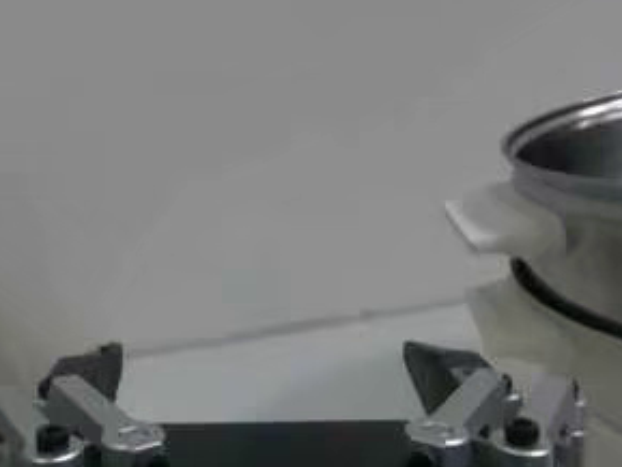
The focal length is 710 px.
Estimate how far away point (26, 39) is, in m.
0.704
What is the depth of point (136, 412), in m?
0.641
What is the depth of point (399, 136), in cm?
70.0
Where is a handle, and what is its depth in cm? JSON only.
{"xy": [506, 224], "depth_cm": 35.3}
